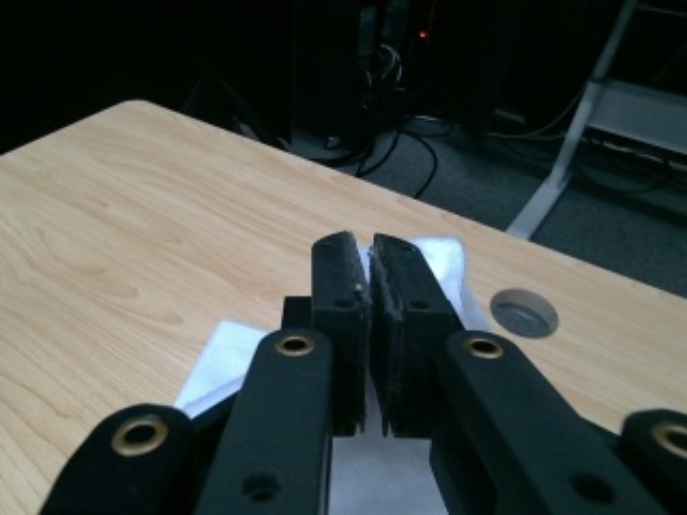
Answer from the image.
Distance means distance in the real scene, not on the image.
Can you measure the spot at x=308, y=110 to the spot at x=59, y=189? Tell me briefly.
Answer: 121.6 centimetres or so.
What depth does the camera see the spot at x=475, y=213 at? Tell me briefly.
Answer: 151.8 centimetres from the camera.
Seen from the camera, which is farther off, the spot at x=192, y=337 or the spot at x=312, y=131? Tell me briefly.
Answer: Looks like the spot at x=312, y=131.
Kindly provide the distance between the spot at x=312, y=131 and the spot at x=192, y=337. Tell me briefly.
Answer: Roughly 139.2 centimetres in a straight line.
